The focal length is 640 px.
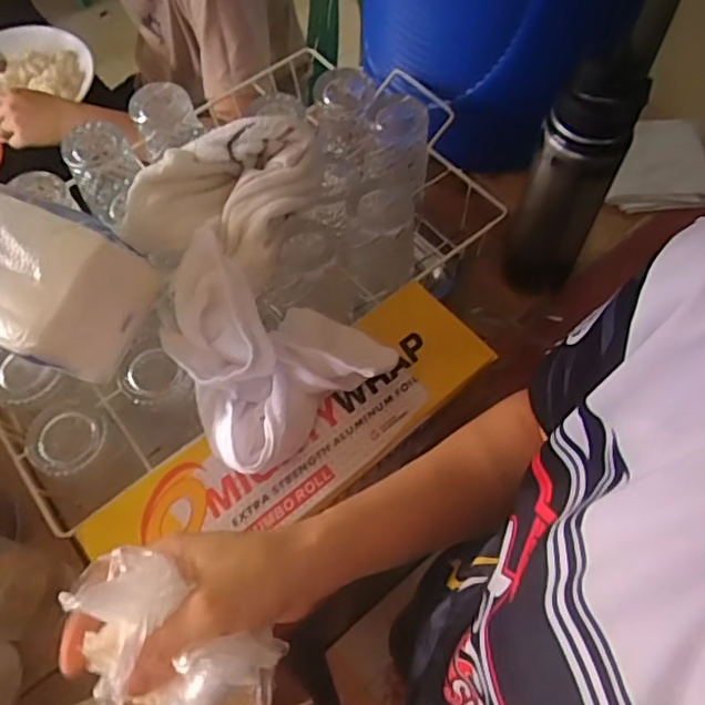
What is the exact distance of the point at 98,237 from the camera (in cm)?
44.2

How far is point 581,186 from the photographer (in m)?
0.562

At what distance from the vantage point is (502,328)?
25.97 inches

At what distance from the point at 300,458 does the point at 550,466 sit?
0.237 meters

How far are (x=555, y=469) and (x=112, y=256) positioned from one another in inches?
12.97

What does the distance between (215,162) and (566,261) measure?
363 mm

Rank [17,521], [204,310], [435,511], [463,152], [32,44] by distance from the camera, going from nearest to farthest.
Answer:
[435,511] < [204,310] < [17,521] < [463,152] < [32,44]

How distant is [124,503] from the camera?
1.647 feet

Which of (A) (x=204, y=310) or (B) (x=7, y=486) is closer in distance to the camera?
(A) (x=204, y=310)

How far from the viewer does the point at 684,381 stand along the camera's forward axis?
0.787 feet

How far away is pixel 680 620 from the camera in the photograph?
22.1 centimetres

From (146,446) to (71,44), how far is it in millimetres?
720

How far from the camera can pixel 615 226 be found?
2.458ft

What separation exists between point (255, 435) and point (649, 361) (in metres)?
0.310

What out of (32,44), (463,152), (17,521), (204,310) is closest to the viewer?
(204,310)

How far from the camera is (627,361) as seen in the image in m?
0.256

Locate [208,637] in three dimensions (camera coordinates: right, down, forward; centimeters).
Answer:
(-7.1, 14.2, 31.7)

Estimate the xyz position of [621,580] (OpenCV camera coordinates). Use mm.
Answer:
(99, 84, 234)

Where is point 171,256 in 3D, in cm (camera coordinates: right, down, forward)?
(-15.2, -8.0, 53.3)

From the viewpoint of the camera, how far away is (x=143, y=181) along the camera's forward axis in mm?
516

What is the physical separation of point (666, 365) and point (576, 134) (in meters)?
0.332

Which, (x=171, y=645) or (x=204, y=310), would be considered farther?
(x=204, y=310)

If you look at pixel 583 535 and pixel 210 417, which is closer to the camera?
pixel 583 535
